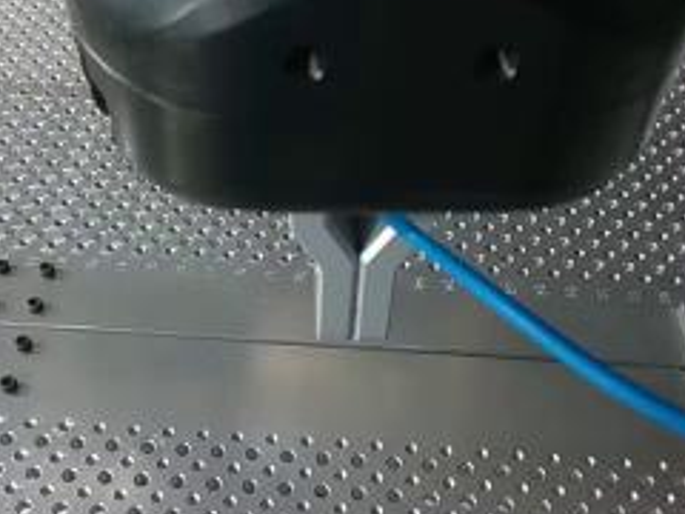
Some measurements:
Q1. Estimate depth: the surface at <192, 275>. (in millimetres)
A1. 571 mm from the camera.

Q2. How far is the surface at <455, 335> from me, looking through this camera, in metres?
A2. Roughly 0.553 m from the viewpoint.

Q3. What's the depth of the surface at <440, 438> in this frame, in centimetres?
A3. Approximately 50.3 cm.

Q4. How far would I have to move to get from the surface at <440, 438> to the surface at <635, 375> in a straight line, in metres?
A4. It comes to 0.132 m.

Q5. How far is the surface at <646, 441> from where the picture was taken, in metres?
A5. 0.512 m, roughly.

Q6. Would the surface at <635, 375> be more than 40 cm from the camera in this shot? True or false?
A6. true

